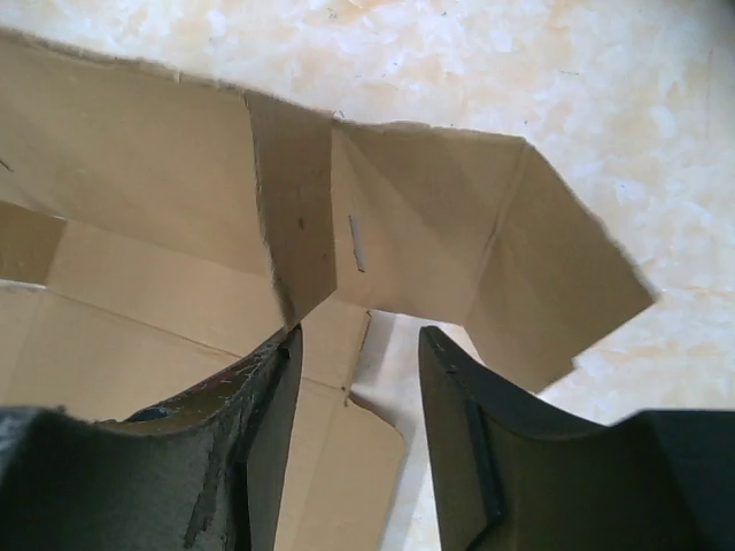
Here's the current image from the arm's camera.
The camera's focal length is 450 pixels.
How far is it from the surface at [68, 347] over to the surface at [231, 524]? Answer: 13.5 inches.
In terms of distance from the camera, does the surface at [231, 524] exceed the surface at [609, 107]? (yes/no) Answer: No.
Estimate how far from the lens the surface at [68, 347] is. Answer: 13.6 inches.
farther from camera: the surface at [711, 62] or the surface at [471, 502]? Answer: The surface at [711, 62].
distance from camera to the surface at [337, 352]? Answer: 12.7 inches.
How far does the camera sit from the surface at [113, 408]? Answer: 13.3 inches.
